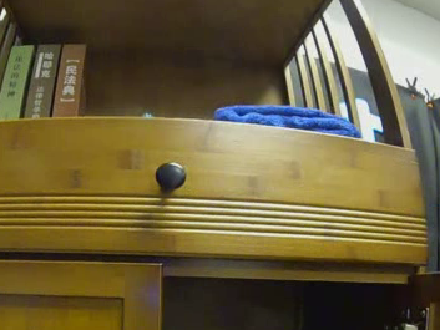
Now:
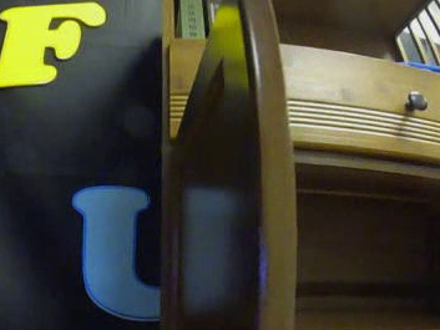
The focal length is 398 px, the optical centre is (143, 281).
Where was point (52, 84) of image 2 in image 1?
out of view
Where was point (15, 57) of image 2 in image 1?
out of view
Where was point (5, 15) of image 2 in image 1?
out of view
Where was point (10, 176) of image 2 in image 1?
out of view
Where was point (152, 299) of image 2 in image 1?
out of view
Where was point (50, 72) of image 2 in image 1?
out of view
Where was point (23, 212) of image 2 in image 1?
out of view
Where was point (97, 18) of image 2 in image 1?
out of view
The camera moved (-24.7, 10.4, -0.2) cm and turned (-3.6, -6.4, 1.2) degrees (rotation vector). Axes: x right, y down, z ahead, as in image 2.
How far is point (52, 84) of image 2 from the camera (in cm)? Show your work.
In image 1: out of view, so can't triangulate
Depth: about 78.3 cm
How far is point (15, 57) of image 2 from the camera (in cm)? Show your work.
In image 1: out of view, so can't triangulate
Depth: about 77.3 cm
